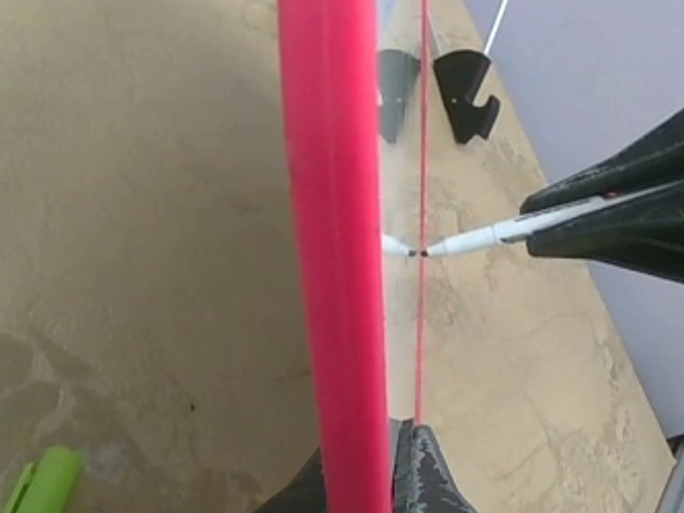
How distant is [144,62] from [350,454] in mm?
313

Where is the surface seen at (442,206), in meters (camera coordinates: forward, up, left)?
(0.527, 0.033, -0.067)

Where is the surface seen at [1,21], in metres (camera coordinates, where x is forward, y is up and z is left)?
(0.309, 0.085, 0.122)

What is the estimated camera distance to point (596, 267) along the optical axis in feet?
2.433

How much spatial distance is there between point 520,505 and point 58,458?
0.293 metres

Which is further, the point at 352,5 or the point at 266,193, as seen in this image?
the point at 266,193

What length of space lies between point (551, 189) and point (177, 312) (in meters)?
0.153

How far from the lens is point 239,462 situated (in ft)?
1.002

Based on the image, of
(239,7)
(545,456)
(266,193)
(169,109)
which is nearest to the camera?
(169,109)

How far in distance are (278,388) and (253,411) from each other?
20 mm

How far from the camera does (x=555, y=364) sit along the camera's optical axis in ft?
1.868

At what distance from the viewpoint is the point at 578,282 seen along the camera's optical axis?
671mm

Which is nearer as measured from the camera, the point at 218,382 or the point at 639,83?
the point at 218,382

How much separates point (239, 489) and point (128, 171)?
0.429 ft

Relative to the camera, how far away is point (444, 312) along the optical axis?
47.3cm

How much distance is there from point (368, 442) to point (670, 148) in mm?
248

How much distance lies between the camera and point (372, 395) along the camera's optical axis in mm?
74

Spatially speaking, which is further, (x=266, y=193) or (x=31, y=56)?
(x=266, y=193)

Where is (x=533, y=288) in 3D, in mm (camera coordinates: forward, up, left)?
(594, -24, -144)

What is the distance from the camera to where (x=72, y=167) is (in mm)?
306

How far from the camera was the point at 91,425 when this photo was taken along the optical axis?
266 millimetres

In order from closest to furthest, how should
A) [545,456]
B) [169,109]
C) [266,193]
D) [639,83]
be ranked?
1. [169,109]
2. [266,193]
3. [545,456]
4. [639,83]

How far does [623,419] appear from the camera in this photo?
2.070 feet
